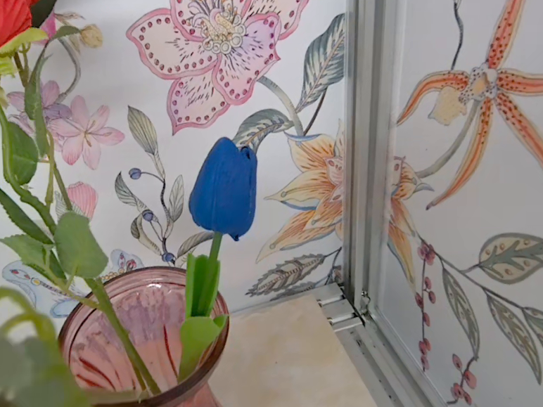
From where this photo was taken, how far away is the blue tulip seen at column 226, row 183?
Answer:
It's 222 mm away.
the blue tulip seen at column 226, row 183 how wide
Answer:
I'd estimate 29 mm.
